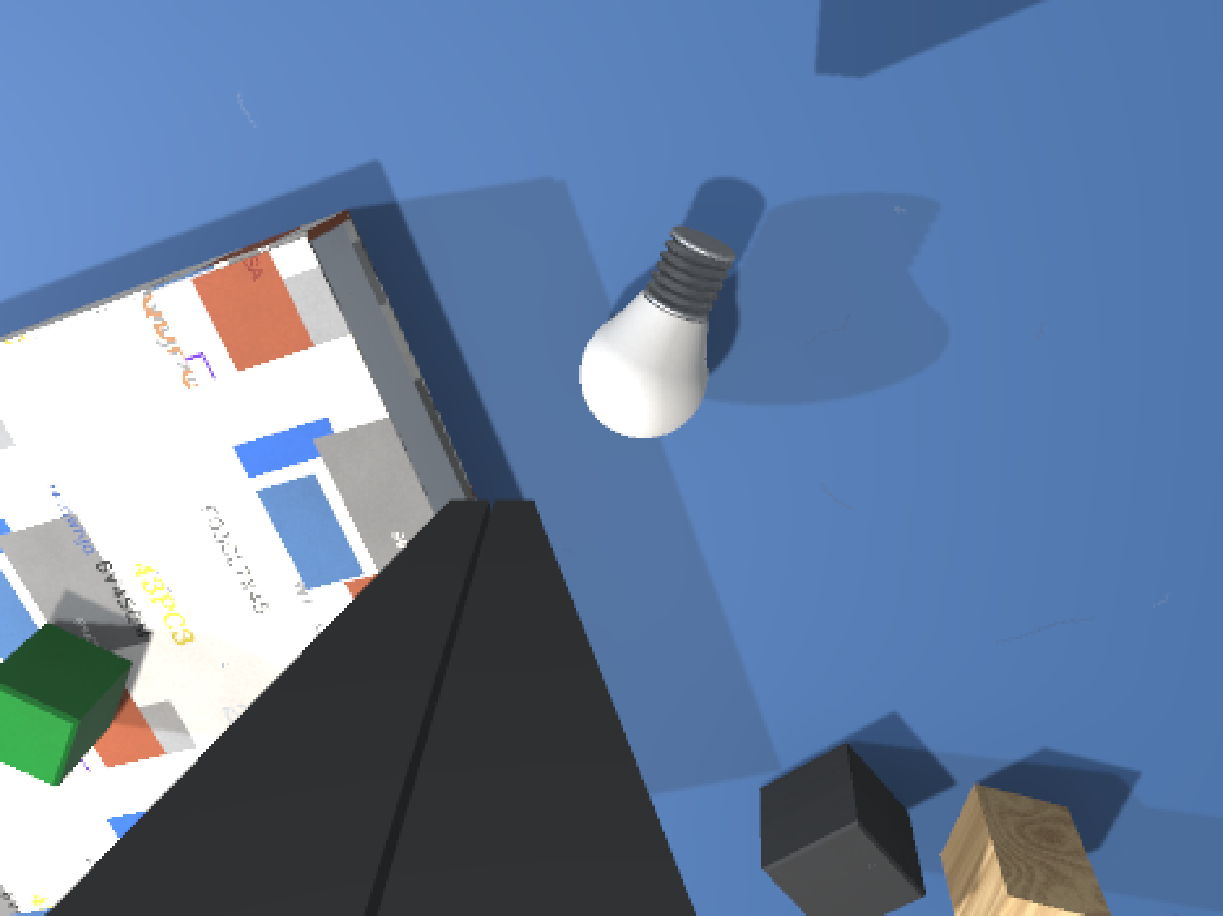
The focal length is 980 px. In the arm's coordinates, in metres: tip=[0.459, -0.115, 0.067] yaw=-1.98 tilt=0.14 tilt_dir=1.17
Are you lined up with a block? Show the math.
Block: at (838, 841)
Spot straight below the gripper: (611, 295)
Offset right in the image ≈ 0.056 m
Offset up in the image ≈ -0.116 m
Image right, in the arm's axes = (cos(yaw), sin(yaw)) = (cos(-1.98), sin(-1.98)) = (-0.398, -0.917)
Image up, in the arm's axes = (-sin(yaw), cos(yaw)) = (0.917, -0.398)
Move = offset right × image right + offset up × image up = 0.056 × (-0.398, -0.917) + (-0.116) × (0.917, -0.398) = (-0.129, -0.005) m
Goal = tip + move = (0.459, -0.115) + (-0.129, -0.005) = (0.330, -0.120) m
Distance to move = √((-0.129)² + (-0.005)²) = 0.129 m
Lined up (within 0.02 m)? 0.129 ≥ 0.02, so no
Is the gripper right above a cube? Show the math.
Cube: at (48, 703)
Spot straight below the gripper: (611, 295)
Offset right in the image ≈ -0.116 m
Offset up in the image ≈ -0.084 m
Image right, in the arm's axes = (cos(yaw), sin(yaw)) = (cos(-1.98), sin(-1.98)) = (-0.398, -0.917)
Image up, in the arm's axes = (-sin(yaw), cos(yaw)) = (0.917, -0.398)
Move = offset right × image right + offset up × image up = -0.116 × (-0.398, -0.917) + (-0.084) × (0.917, -0.398) = (-0.031, 0.140) m
Goal = tip + move = (0.459, -0.115) + (-0.031, 0.140) = (0.428, 0.025) m
Distance to move = √((-0.031)² + 0.140²) = 0.143 m
Lined up (within 0.02 m)? 0.143 ≥ 0.02, so no
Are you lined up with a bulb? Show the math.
Bulb: at (658, 343)
Spot straight below the gripper: (611, 295)
Offset right in the image ≈ 0.012 m
Offset up in the image ≈ -0.002 m
Image right, in the arm's axes = (cos(yaw), sin(yaw)) = (cos(-1.98), sin(-1.98)) = (-0.398, -0.917)
Image up, in the arm's axes = (-sin(yaw), cos(yaw)) = (0.917, -0.398)
Move = offset right × image right + offset up × image up = 0.012 × (-0.398, -0.917) + (-0.002) × (0.917, -0.398) = (-0.007, -0.010) m
Goal = tip + move = (0.459, -0.115) + (-0.007, -0.010) = (0.452, -0.125) m
Distance to move = √((-0.007)² + (-0.010)²) = 0.012 m
Lined up (within 0.02 m)? 0.012 < 0.02, so yes
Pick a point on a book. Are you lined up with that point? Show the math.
Book: at (131, 536)
Spot straight below the gripper: (611, 295)
Offset right in the image ≈ -0.103 m
Offset up in the image ≈ -0.053 m
Image right, in the arm's axes = (cos(yaw), sin(yaw)) = (cos(-1.98), sin(-1.98)) = (-0.398, -0.917)
Image up, in the arm's axes = (-sin(yaw), cos(yaw)) = (0.917, -0.398)
Move = offset right × image right + offset up × image up = -0.103 × (-0.398, -0.917) + (-0.053) × (0.917, -0.398) = (-0.008, 0.116) m
Goal = tip + move = (0.459, -0.115) + (-0.008, 0.116) = (0.451, 0.001) m
Distance to move = √((-0.008)² + 0.116²) = 0.116 m
Lined up (within 0.02 m)? 0.116 ≥ 0.02, so no
